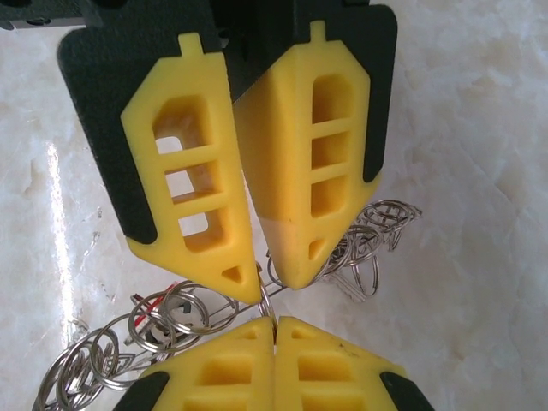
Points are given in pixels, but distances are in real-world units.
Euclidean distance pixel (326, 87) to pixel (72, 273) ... 222 mm.
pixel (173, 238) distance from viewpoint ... 71 mm.
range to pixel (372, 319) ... 245 mm.
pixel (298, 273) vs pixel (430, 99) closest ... Pixel (298, 273).
